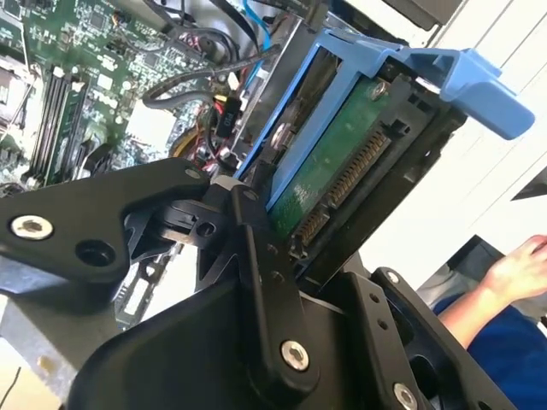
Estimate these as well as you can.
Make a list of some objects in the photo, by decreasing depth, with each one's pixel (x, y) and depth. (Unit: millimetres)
- green motherboard: [81, 40]; 341 mm
- black cable bundle: [215, 35]; 329 mm
- blue cable: [249, 12]; 243 mm
- black cable bundle: [150, 99]; 207 mm

